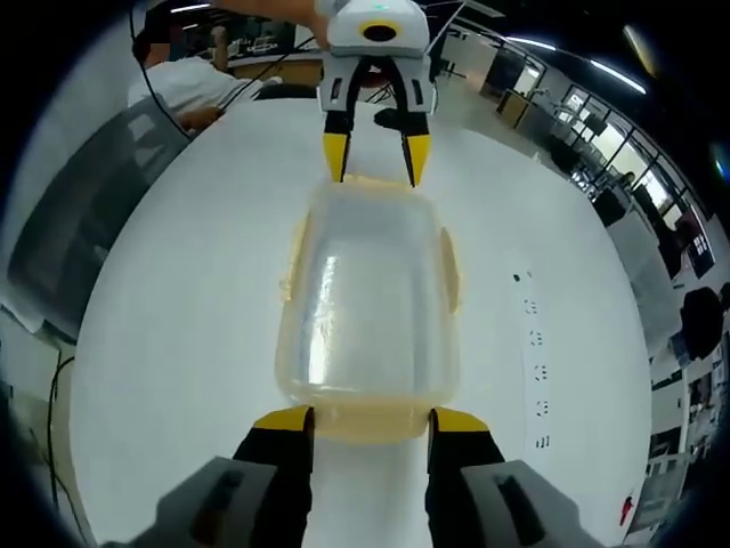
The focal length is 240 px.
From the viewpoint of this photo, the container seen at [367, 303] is 202 mm away.
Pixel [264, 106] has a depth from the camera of 420 mm.
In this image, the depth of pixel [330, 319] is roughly 193 mm.
